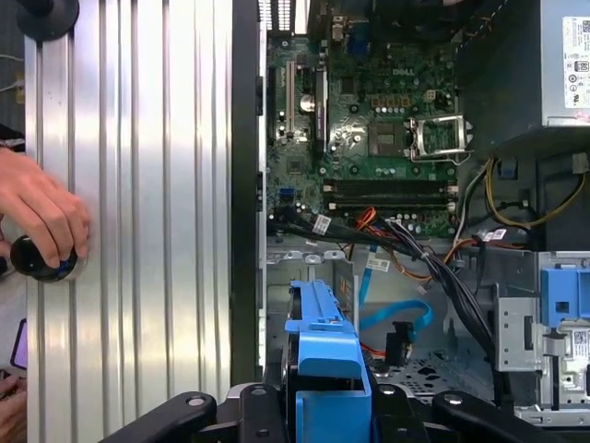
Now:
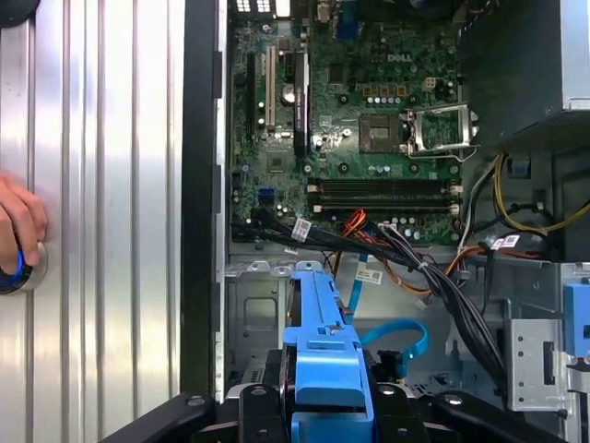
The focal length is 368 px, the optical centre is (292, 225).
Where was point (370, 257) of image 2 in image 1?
[378, 248]
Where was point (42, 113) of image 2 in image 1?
[81, 120]
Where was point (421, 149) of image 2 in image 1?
[422, 153]
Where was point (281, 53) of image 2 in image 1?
[299, 68]
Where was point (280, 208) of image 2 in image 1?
[299, 205]
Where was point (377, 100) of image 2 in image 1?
[384, 109]
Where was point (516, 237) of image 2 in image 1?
[504, 231]
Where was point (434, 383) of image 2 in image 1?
[433, 358]
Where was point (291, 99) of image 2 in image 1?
[308, 108]
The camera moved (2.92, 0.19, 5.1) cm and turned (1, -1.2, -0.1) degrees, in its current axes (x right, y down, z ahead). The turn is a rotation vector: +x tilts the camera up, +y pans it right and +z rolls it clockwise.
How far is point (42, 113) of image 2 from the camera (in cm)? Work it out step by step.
In image 1: (81, 120)
Lens distortion: small
With the camera's turn undone = (81, 120) rotated by (-1, 1.2, 0.1) degrees = (92, 128)
Shift in x = 92 - 42 = 50 px
Pixels from centre = 92 - 292 = -200 px
Depth = (focal length · move right - pixels from centre · move ahead) / shift = (368 · 2.92 - (-200) · 5.1) / 50 = (1074.56 - (-1020)) / 50 = 2094.56 / 50 = 41.9 cm
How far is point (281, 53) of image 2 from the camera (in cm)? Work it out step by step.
In image 1: (299, 68)
Lens distortion: small
With the camera's turn undone = (299, 68) rotated by (-1, 1.2, 0.1) degrees = (307, 75)
Shift in x = 307 - 281 = 26 px
Pixels from centre = 307 - 292 = 15 px
Depth = (focal length · move right - pixels from centre · move ahead) / shift = (368 · 2.92 - 15 · 5.1) / 26 = (1074.56 - 76.5) / 26 = 998.06 / 26 = 38.4 cm
